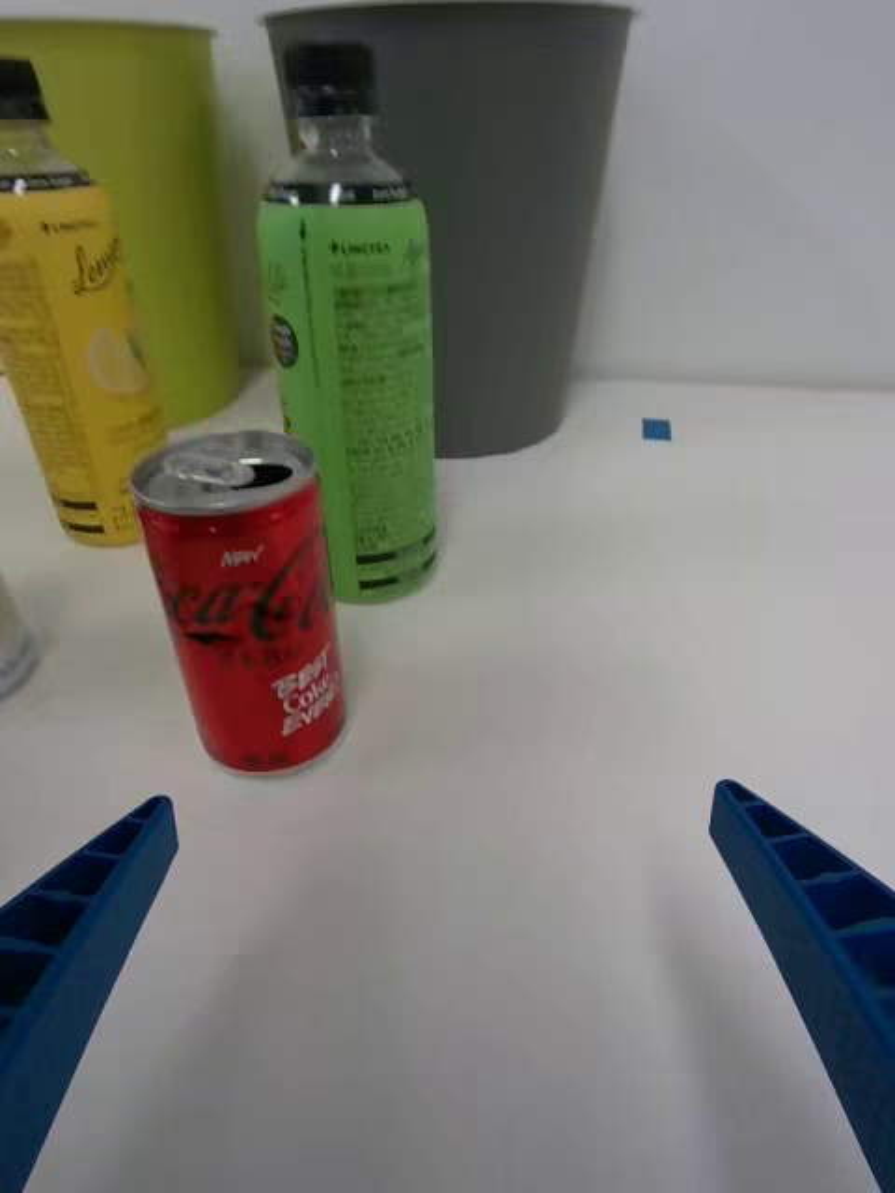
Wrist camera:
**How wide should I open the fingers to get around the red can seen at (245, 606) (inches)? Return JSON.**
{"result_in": 1.9}

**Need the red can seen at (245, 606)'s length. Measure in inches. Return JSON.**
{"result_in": 4.4}

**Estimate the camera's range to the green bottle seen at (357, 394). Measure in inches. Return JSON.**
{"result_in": 10.9}

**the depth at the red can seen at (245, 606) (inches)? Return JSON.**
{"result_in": 8.2}

